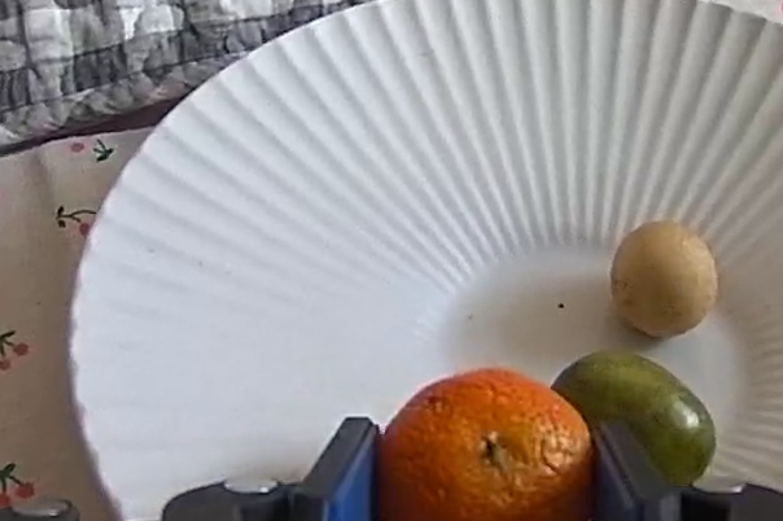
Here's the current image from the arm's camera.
is the small beige fruit located at x=661, y=276 thinner than 1.2 cm across No.
which is deeper the white ribbed plate or the green fruit located at x=611, y=388
Use a full sentence. Seen from the camera, of the white ribbed plate and the green fruit located at x=611, y=388 the further one is the white ribbed plate.
